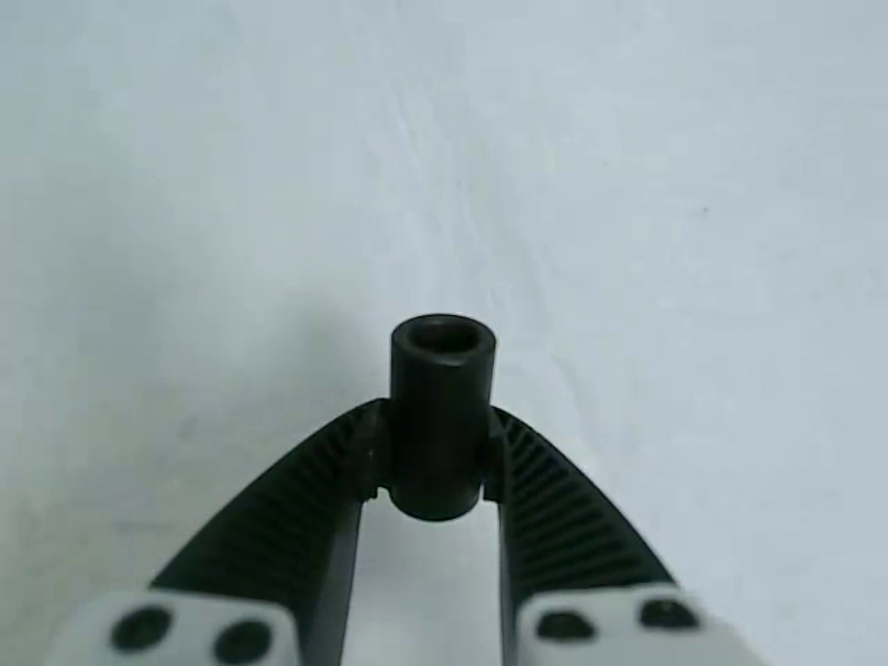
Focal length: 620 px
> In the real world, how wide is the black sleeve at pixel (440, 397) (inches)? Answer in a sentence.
For the black sleeve at pixel (440, 397), the width is 0.8in.
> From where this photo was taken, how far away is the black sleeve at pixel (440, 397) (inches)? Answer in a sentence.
Along the camera's viewing axis, the black sleeve at pixel (440, 397) is 4.7in out.
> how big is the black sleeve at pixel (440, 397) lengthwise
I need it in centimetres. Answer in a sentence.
The estimate for the length of the black sleeve at pixel (440, 397) is 4.4cm.
